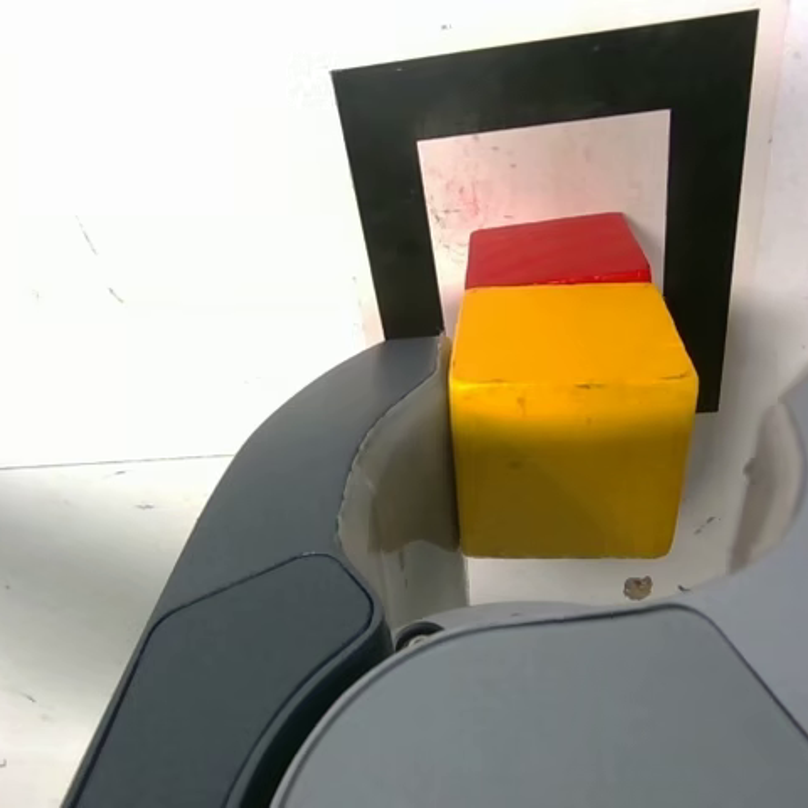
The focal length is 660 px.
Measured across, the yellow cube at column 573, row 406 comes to 0.039 m.
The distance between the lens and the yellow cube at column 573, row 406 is 0.106 m.
